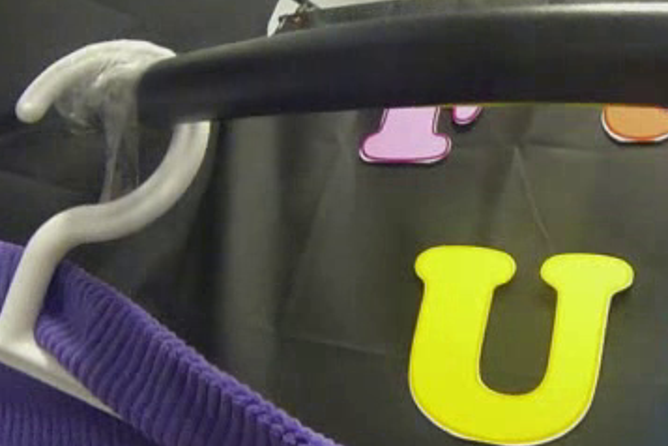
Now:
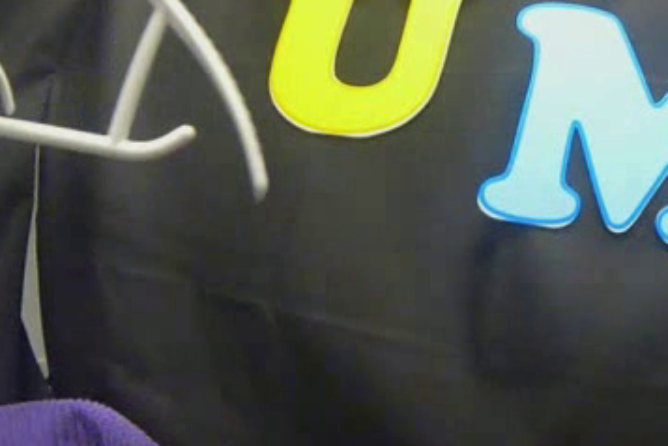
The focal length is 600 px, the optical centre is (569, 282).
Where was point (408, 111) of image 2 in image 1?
[568, 421]
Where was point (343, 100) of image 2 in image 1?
[496, 408]
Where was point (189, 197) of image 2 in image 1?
out of view
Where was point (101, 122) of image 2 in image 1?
hidden
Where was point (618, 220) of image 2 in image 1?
out of view
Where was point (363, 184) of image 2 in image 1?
out of view
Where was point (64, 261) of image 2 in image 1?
out of view
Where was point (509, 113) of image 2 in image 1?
out of view
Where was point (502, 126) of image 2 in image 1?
out of view
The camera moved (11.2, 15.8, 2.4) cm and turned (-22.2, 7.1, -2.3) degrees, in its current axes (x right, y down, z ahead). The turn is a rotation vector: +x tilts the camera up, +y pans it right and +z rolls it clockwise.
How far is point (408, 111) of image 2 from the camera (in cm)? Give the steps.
Same point in image 1: (568, 421)
Lens distortion: too large to triangulate
Depth ≈ 75.1 cm
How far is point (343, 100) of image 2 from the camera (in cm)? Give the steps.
Same point in image 1: (496, 408)
Lens distortion: too large to triangulate
Depth ≈ 75.3 cm
